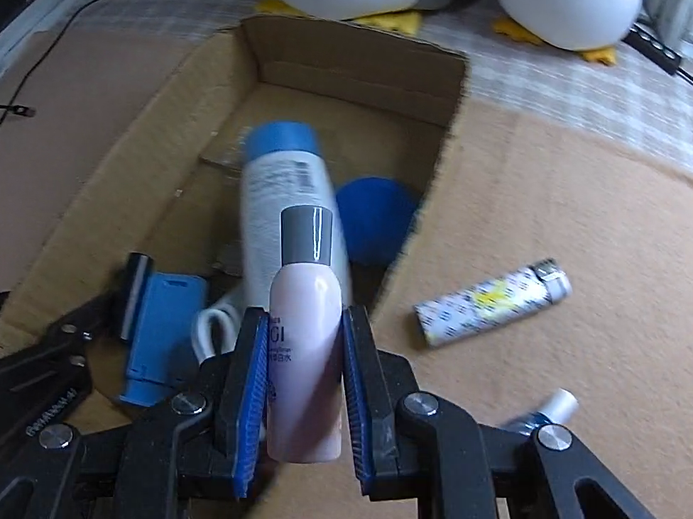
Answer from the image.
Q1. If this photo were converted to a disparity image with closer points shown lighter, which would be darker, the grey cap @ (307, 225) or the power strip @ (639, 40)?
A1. the power strip

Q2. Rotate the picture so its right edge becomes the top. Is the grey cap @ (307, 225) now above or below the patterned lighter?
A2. below

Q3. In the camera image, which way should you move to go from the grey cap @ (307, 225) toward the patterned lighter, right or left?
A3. right

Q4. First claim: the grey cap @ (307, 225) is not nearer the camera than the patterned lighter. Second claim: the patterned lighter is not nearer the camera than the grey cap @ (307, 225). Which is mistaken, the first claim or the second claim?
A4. the first claim

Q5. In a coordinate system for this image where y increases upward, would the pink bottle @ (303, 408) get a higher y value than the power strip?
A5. no

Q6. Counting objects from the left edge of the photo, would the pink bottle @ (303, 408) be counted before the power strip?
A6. yes

